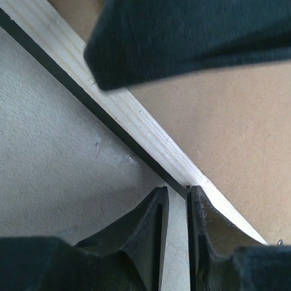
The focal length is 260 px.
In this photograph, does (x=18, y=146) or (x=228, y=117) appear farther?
(x=228, y=117)

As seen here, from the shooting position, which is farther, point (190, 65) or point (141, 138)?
point (141, 138)

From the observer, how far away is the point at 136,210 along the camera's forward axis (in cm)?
10.7

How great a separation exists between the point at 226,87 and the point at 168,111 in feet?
0.16

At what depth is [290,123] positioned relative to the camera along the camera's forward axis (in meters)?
0.20

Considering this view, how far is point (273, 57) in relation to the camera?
5.9 centimetres

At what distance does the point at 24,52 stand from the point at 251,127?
144mm

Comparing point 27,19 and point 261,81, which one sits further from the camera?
point 261,81

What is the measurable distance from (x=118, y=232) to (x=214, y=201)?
9.3cm

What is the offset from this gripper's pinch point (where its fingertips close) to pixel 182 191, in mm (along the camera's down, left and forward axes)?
(1, -4, 8)

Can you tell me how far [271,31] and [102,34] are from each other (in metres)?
0.04

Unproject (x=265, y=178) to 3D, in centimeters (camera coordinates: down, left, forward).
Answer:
(2.7, -9.6, 19.6)

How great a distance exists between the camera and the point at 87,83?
0.379ft

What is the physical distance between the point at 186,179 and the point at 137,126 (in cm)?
4.2

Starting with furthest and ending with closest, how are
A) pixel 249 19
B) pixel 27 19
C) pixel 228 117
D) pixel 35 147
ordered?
pixel 228 117
pixel 35 147
pixel 27 19
pixel 249 19

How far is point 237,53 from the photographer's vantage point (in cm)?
6.2

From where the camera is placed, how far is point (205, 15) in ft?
0.20

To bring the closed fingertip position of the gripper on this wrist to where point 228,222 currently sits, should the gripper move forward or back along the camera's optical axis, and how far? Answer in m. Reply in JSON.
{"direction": "back", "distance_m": 0.058}

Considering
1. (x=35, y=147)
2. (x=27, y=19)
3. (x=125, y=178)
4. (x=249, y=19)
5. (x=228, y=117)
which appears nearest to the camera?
(x=249, y=19)

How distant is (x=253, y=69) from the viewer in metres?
0.18

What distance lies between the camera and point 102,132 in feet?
0.46

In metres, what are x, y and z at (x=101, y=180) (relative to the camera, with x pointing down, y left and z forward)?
(0.018, 0.022, 0.142)

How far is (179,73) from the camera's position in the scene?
68 mm

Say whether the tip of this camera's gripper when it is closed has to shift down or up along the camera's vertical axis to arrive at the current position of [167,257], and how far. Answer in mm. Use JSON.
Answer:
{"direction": "down", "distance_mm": 46}

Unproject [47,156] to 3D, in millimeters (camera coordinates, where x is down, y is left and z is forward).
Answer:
(5, 44, 129)

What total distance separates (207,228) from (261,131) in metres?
0.13

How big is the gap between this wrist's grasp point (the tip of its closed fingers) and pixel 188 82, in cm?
6.4
